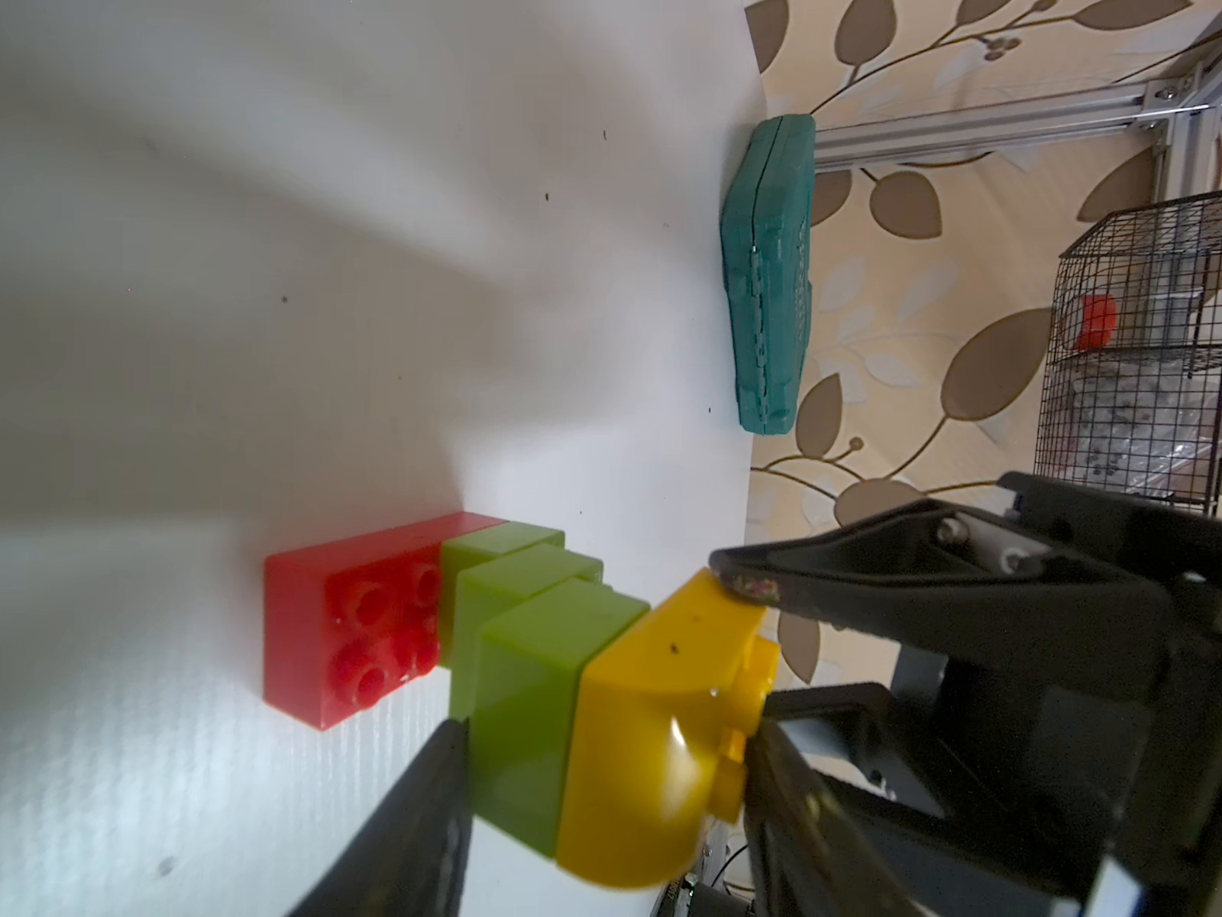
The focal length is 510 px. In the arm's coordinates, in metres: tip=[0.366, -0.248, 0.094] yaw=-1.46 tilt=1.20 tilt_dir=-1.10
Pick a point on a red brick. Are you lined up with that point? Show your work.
Red brick: pixel (354, 620)
Going straight down, the gripper lands at: (610, 746)
Offset right in the picture ≈ -0.008 m
Offset up in the picture ≈ 0.018 m
Picture right, in the arm's axes = (cos(yaw), sin(yaw)) = (cos(-1.46), sin(-1.46)) = (0.111, -0.994)
Picture up, in the arm's axes = (-sin(yaw), cos(yaw)) = (0.994, 0.111)
Move = offset right × picture right + offset up × picture up = -0.008 × (0.111, -0.994) + 0.018 × (0.994, 0.111) = (0.017, 0.010) m
Target = tip + move = (0.366, -0.248) + (0.017, 0.010) = (0.383, -0.238) m
Length of the move = √(0.017² + 0.010²) = 0.01972 m
Lined up (within 0.02 m)? 0.01972 < 0.02, so yes
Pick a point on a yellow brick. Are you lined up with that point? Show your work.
Yellow brick: pixel (657, 730)
Going straight down, the gripper lands at: (610, 746)
Offset right in the picture ≈ -0.014 m, after correcting for the viewing angle (in raw pixels, the point is right of the landing spot)
Offset up in the picture ≈ 0.016 m
Picture right, in the arm's axes = (cos(yaw), sin(yaw)) = (cos(-1.46), sin(-1.46)) = (0.111, -0.994)
Picture up, in the arm's axes = (-sin(yaw), cos(yaw)) = (0.994, 0.111)
Move = offset right × picture right + offset up × picture up = -0.014 × (0.111, -0.994) + 0.016 × (0.994, 0.111) = (0.014, 0.016) m
Target = tip + move = (0.366, -0.248) + (0.014, 0.016) = (0.380, -0.232) m
Length of the move = √(0.014² + 0.016²) = 0.021 m
Lined up (within 0.02 m)? 0.021 ≥ 0.02, so no
